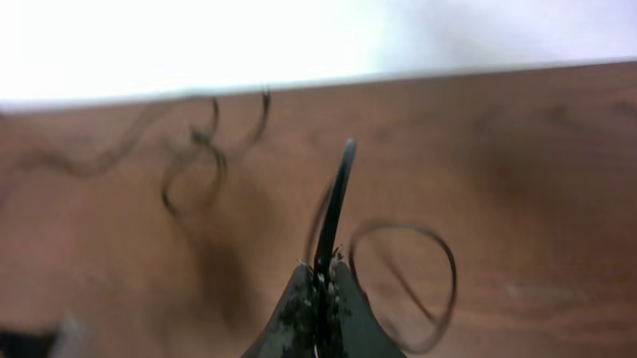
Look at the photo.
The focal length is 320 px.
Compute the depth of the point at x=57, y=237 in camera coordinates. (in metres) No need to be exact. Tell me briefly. The depth of the point at x=57, y=237 is 0.57 m.
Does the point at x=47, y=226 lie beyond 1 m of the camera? no
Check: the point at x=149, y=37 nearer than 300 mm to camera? no
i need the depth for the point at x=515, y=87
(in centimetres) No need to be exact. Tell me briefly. From where the picture was taken, the point at x=515, y=87 is about 45 cm away.
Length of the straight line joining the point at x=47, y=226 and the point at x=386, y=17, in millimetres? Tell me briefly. The distance separating the point at x=47, y=226 and the point at x=386, y=17 is roughly 677 mm.
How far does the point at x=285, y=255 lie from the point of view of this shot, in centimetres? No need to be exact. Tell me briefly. Looking through the camera, the point at x=285, y=255 is about 45 cm away.
